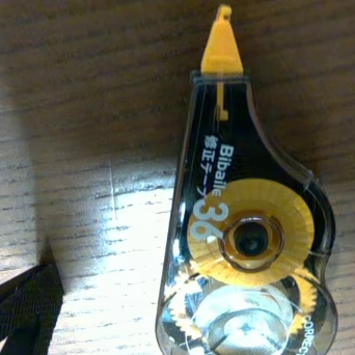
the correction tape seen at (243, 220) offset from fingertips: right: 0.7 cm, up: 3.2 cm and back: 1.3 cm
